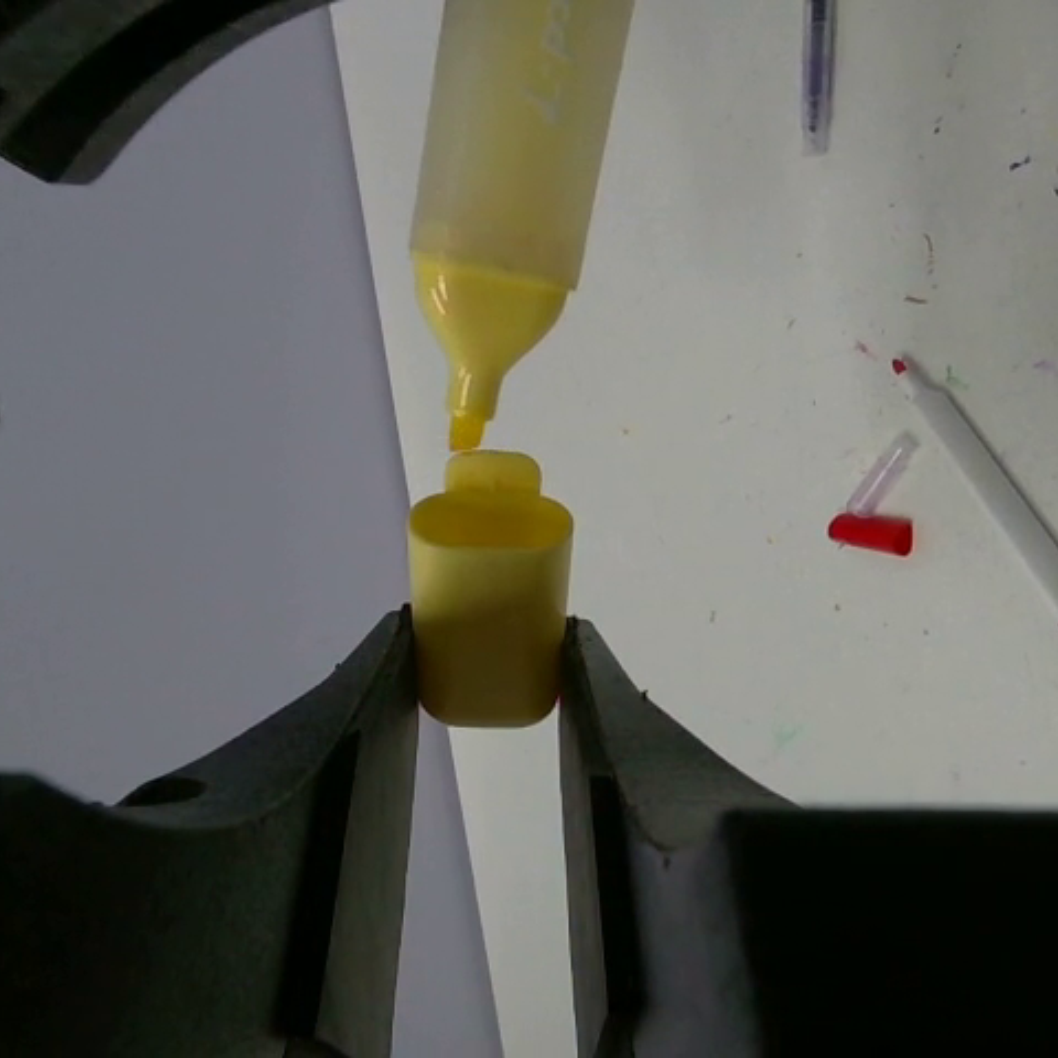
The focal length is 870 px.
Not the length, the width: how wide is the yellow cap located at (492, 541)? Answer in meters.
Roughly 0.023 meters.
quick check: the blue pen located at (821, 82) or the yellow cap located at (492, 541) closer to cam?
The yellow cap.
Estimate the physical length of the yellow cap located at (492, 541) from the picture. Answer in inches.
Roughly 1.7 inches.
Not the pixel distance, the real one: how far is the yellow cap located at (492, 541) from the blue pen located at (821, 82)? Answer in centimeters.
Roughly 28.6 centimeters.
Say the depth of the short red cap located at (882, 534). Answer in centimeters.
Roughly 32.2 centimeters.
